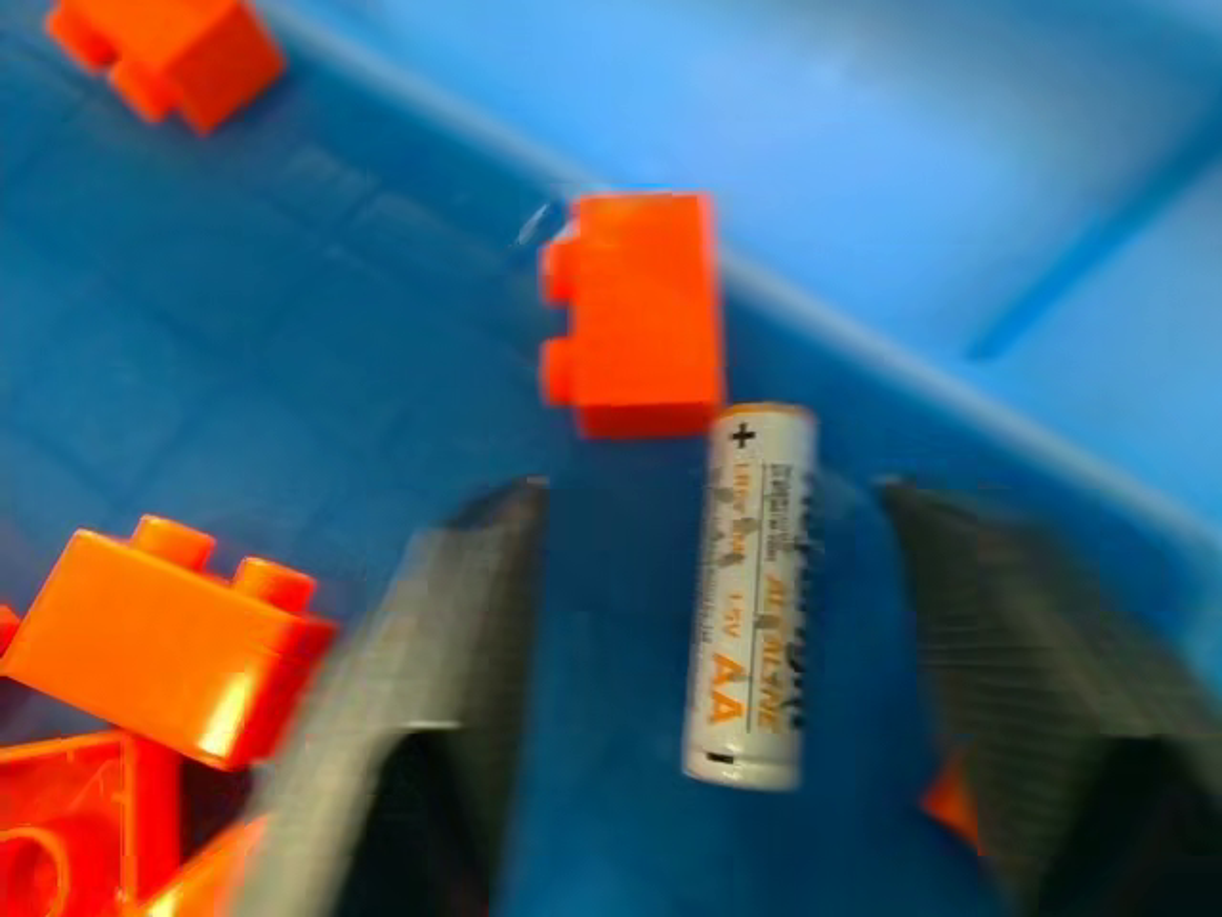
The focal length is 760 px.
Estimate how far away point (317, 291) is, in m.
0.128
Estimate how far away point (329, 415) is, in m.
0.123
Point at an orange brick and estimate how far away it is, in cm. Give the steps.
Position in the image: (638, 371)
Edges: (632, 195), (632, 436)
Apparent size = 436 − 195 = 241 px
Real size ≈ 3.6 cm
Depth = focal length × real size / apparent size = 760 × 3.6 / 241 = 11.4 cm
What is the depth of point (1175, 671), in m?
0.062
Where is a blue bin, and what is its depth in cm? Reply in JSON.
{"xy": [273, 325], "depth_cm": 12.7}
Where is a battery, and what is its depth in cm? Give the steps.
Position in the image: (749, 640)
Edges: (739, 786), (768, 403)
Apparent size = √((768 − 739)² + (786 − 403)²) = 384 px
Real size ≈ 5.2 cm
Depth = focal length × real size / apparent size = 760 × 5.2 / 384 = 10.3 cm
